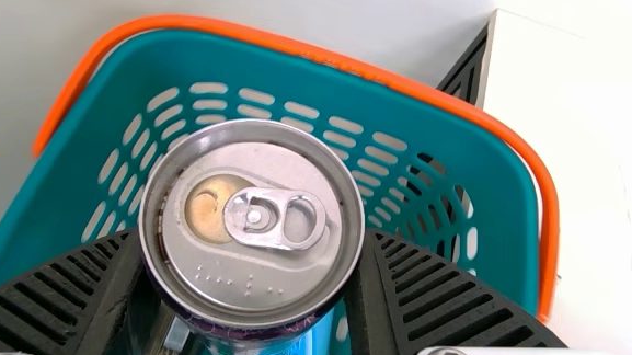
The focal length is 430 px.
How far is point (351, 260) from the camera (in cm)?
10.7
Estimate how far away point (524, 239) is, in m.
0.229
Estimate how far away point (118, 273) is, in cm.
10.1
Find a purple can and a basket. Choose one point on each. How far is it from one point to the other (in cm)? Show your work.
Purple can: at (259, 273), depth ≈ 10.4 cm
Basket: at (457, 156), depth ≈ 28.6 cm
Gap in the image plane ≈ 13.3 cm
Depth gap = 28.6 - 10.4 = 18.2 cm
Total distance = sqrt(gap in the image plane^2 + depth gap^2) = sqrt(13.3^2 + 18.2^2) = 22.5 cm
